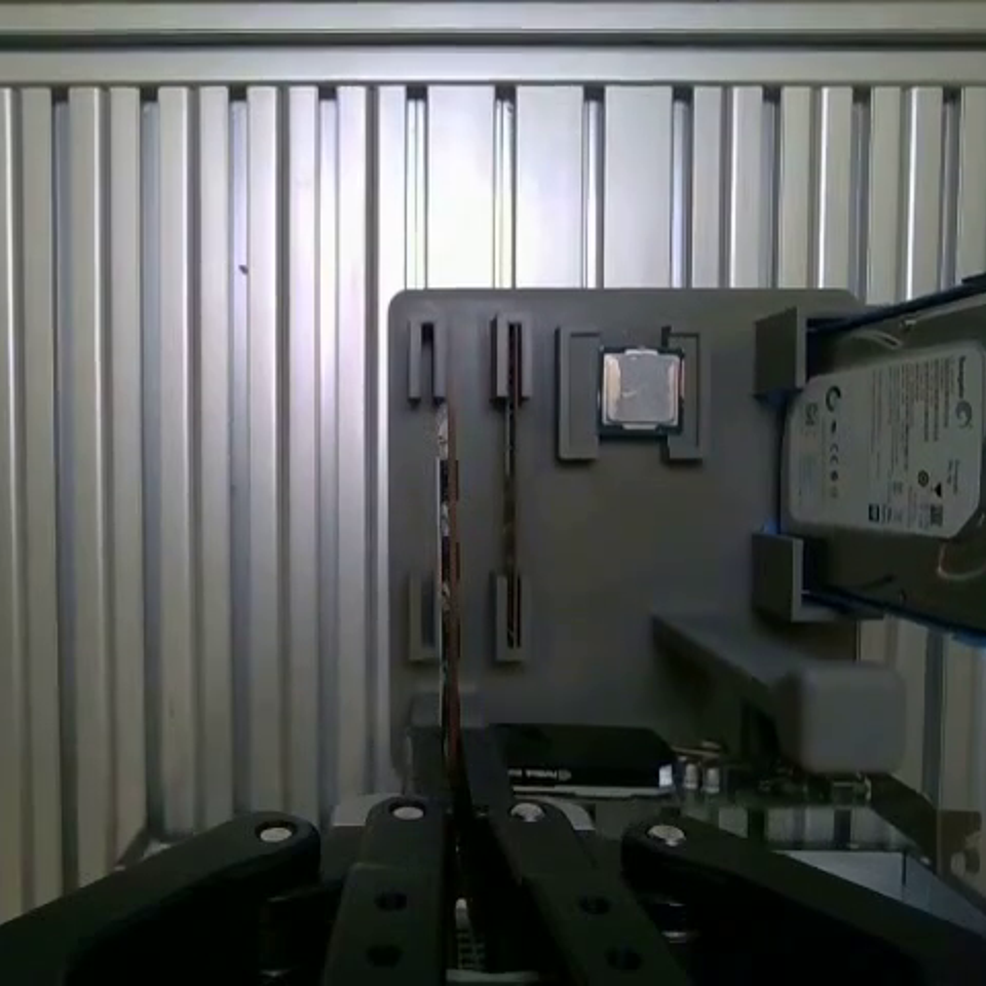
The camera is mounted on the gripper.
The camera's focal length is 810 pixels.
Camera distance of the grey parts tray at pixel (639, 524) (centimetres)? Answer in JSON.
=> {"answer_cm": 35.6}
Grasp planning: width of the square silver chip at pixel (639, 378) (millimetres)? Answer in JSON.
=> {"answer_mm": 33}
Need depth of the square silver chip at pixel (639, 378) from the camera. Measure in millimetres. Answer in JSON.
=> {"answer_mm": 342}
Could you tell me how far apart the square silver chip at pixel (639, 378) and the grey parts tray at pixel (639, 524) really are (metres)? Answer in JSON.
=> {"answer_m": 0.064}
